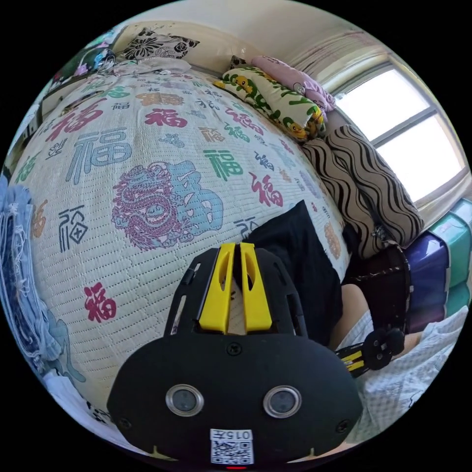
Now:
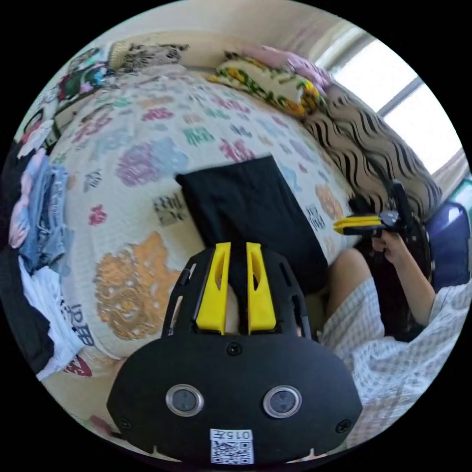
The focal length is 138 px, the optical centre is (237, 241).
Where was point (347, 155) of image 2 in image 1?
[342, 185]
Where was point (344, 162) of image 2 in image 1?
[338, 192]
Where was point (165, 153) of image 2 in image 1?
[191, 189]
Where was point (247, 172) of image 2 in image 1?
[299, 235]
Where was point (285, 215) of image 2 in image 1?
[322, 275]
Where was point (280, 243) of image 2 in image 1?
[321, 305]
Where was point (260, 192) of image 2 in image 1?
[308, 257]
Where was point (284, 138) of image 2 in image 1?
[296, 170]
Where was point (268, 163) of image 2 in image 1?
[308, 218]
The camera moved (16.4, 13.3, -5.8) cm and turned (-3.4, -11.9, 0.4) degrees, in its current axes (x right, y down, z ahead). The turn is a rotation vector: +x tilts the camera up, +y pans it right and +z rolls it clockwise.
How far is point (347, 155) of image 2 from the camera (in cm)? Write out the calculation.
Match in image 1: (342, 185)
Lens distortion: too large to triangulate
Estimated depth ≈ 67.5 cm
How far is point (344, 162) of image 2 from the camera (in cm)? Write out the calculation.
Match in image 1: (338, 192)
Lens distortion: too large to triangulate
Estimated depth ≈ 71.5 cm
